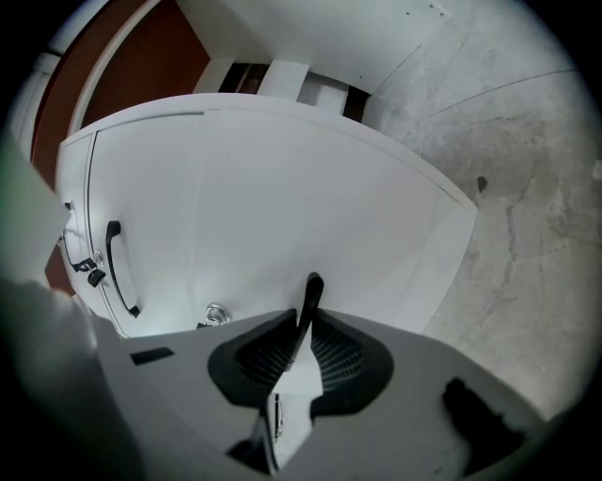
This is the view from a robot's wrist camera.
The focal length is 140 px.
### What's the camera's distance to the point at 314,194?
8.4 cm.

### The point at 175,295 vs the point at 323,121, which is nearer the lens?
The point at 323,121.

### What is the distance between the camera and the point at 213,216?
8.2 cm.

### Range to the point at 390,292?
10.9 cm.

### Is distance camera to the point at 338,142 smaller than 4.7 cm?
No.

